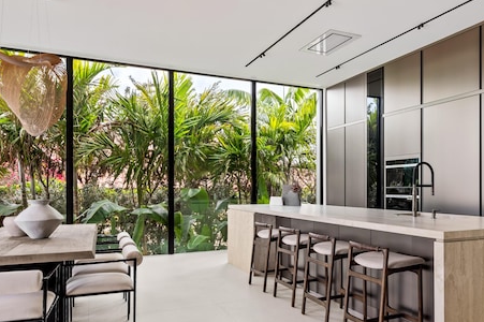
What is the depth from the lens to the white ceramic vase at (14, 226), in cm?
313.7
